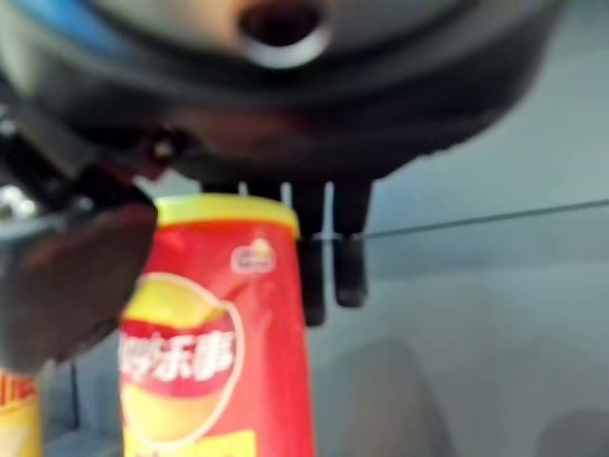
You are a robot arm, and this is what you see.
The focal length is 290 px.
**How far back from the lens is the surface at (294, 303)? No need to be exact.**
Depth: 9 cm.

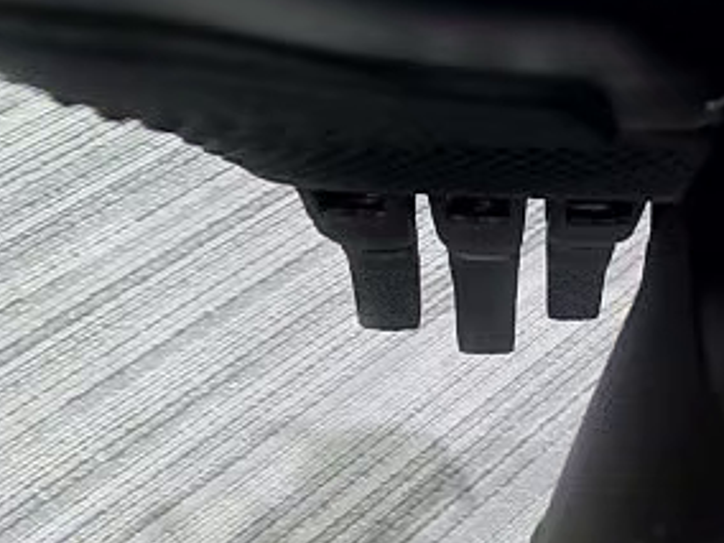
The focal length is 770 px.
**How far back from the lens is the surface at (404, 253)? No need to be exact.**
Depth: 15 cm.

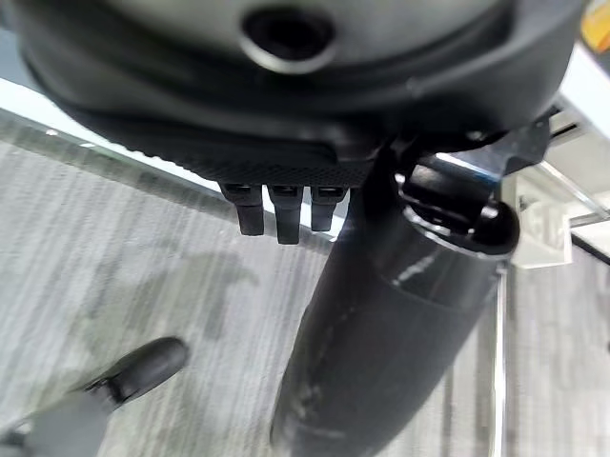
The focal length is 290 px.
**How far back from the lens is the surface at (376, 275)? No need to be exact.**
Depth: 6 cm.

